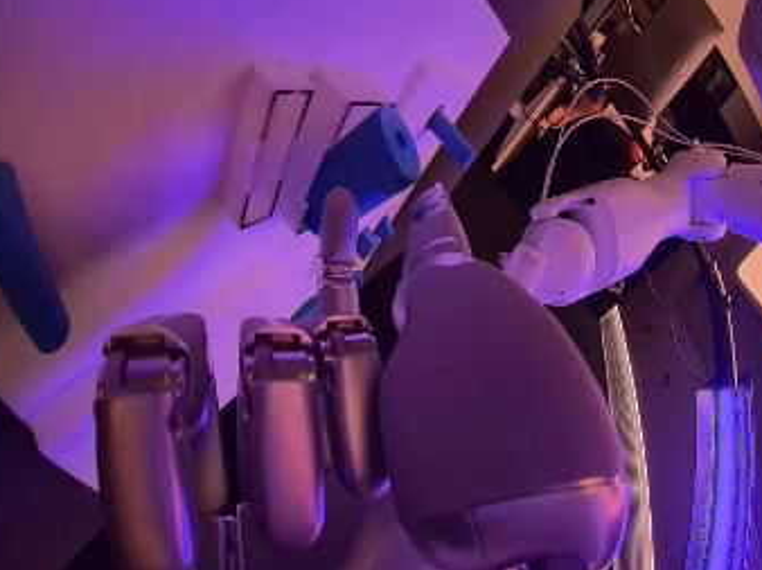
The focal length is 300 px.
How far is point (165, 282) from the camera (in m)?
0.113
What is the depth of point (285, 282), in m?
0.234
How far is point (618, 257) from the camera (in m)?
0.311
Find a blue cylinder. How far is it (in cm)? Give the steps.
Position in the image: (375, 163)
Endpoints: (308, 208), (408, 136)
Apparent size = sqrt((408 - 308)^2 + (208 - 136)^2) = 123 px
Actual size: about 5.4 cm
Distance = focal length * actual size / apparent size = 300 * 5.4 / 123 = 13.2 cm
